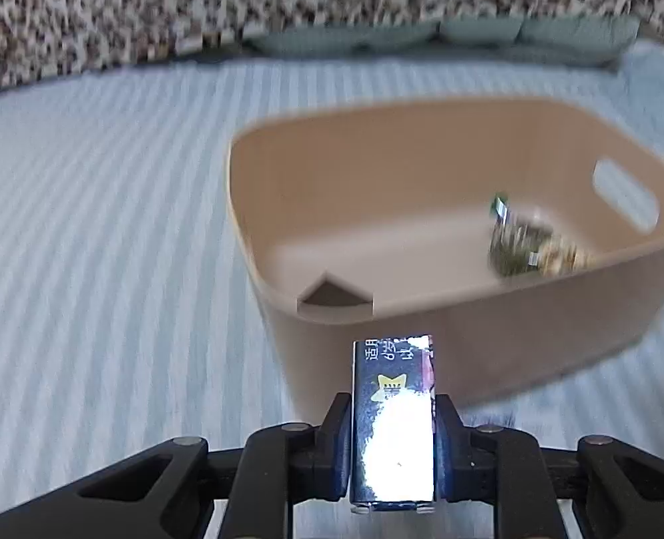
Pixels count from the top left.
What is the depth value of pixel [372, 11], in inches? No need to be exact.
roughly 25 inches
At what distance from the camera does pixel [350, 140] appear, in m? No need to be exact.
roughly 0.36 meters
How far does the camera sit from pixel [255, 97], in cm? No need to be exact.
roughly 59 centimeters
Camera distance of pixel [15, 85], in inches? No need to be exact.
roughly 26 inches
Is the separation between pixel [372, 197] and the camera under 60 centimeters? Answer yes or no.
yes
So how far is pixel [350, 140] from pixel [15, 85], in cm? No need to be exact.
roughly 66 centimeters
